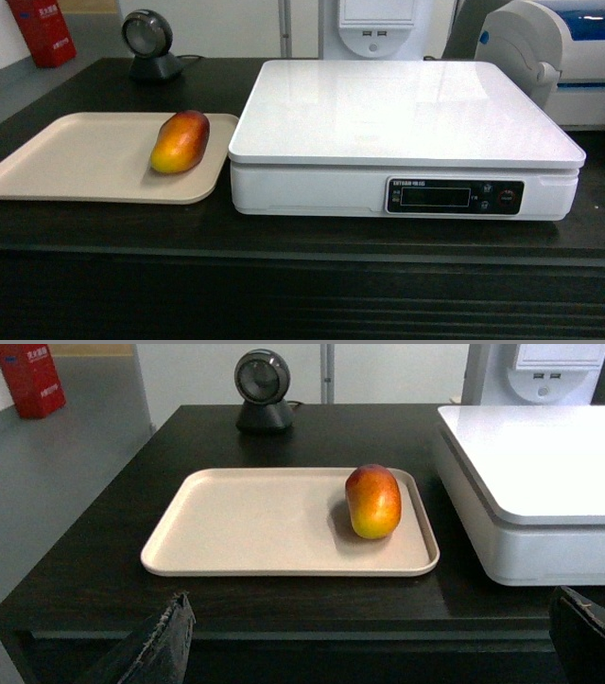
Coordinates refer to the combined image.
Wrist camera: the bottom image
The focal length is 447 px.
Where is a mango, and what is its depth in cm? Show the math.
Pixel: (373, 500)
Edges: (348, 506), (401, 497)
Size in the image = √((401 - 348)² + (506 - 497)²) = 54 px
Physical size ≈ 5.8 cm
Depth = focal length · physical size / size in the image = 447 · 5.8 / 54 = 48.0 cm
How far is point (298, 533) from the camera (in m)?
0.50
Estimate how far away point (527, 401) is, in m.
0.68
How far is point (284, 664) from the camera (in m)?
0.41
